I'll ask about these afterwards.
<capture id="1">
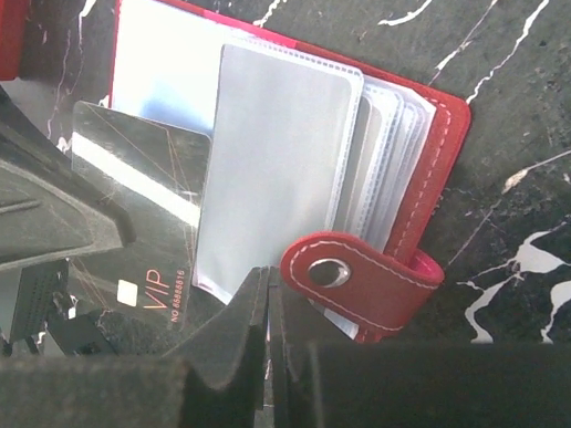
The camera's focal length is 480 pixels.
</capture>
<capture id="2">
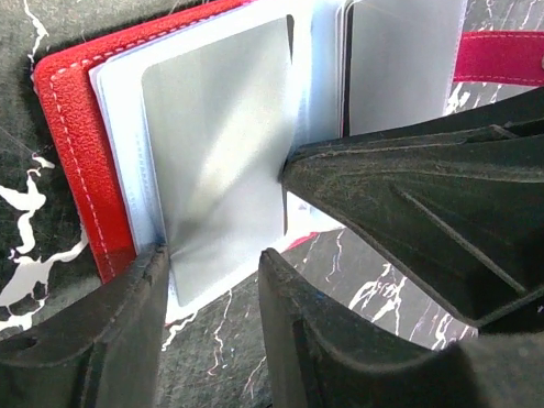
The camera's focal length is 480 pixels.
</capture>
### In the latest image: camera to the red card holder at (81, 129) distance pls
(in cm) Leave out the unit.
11.0

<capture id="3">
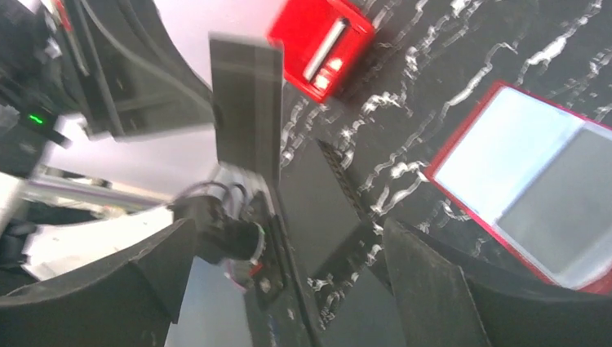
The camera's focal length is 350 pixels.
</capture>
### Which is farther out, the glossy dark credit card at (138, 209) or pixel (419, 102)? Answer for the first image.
glossy dark credit card at (138, 209)

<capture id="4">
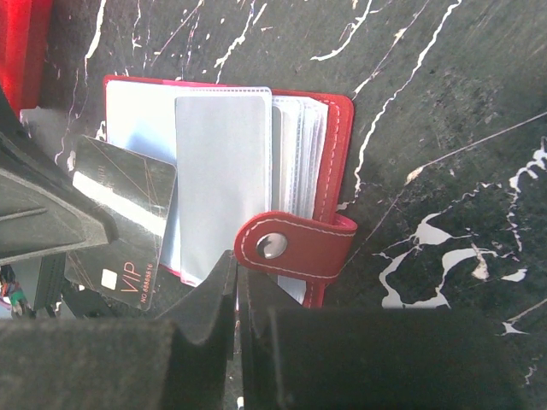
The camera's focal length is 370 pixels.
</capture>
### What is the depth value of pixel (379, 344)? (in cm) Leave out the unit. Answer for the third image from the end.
7.6

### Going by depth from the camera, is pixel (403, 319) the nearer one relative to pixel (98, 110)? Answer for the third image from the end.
Nope.

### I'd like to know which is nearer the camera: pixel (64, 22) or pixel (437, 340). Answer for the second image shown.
pixel (64, 22)

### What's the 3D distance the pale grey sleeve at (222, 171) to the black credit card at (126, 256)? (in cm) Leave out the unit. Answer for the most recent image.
8.1

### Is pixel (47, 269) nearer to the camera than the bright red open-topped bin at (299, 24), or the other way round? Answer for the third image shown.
pixel (47, 269)

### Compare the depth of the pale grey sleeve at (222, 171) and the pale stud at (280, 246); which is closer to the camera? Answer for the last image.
pale stud

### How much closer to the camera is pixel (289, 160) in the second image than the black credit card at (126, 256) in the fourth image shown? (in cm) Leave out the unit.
2.9

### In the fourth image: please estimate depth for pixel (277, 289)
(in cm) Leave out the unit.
10.0

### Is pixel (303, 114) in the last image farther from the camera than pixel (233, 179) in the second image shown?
Nope.

